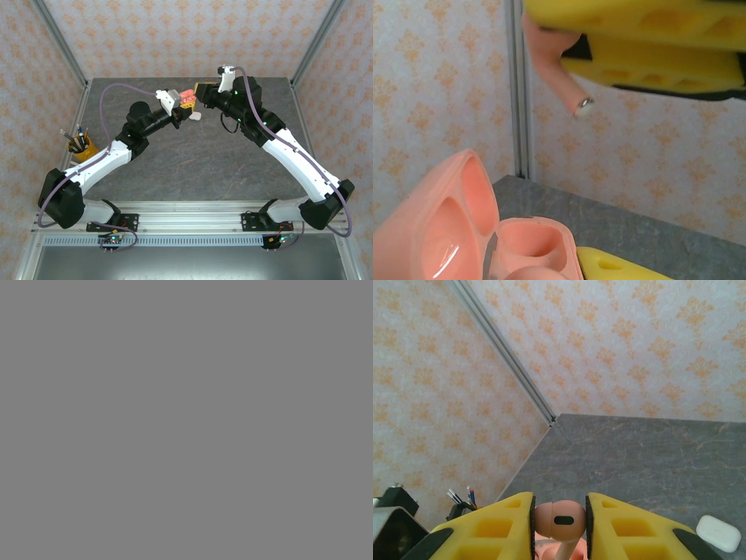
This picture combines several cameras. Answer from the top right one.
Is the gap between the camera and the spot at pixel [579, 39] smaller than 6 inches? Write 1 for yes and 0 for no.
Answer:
1
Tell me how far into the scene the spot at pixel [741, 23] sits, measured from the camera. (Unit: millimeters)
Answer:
Roughly 63 millimeters
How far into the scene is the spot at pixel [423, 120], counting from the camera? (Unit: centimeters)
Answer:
Roughly 60.7 centimeters
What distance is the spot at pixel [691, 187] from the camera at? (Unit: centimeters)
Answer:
Roughly 70.7 centimeters
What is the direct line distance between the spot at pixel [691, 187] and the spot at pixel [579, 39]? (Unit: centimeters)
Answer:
Roughly 67.4 centimeters
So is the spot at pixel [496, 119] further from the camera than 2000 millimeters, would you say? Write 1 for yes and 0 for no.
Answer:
0
